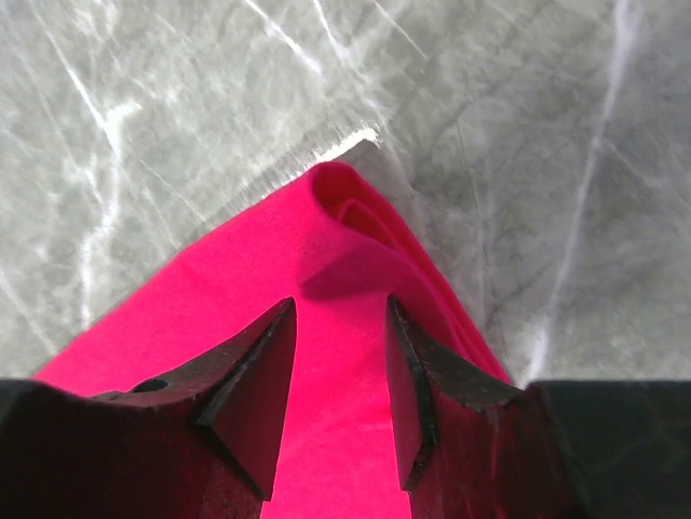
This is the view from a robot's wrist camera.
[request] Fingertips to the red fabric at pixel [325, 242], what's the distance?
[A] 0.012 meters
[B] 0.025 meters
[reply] B
